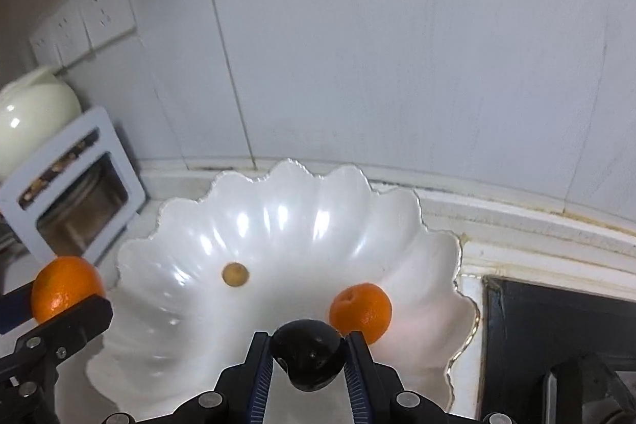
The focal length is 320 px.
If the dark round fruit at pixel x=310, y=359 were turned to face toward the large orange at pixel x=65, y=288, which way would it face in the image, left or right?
left
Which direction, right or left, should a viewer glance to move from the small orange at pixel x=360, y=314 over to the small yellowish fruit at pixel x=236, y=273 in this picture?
left
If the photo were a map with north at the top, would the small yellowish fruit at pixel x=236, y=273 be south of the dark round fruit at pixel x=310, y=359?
no
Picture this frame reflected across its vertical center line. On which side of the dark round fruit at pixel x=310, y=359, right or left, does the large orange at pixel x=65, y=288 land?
right
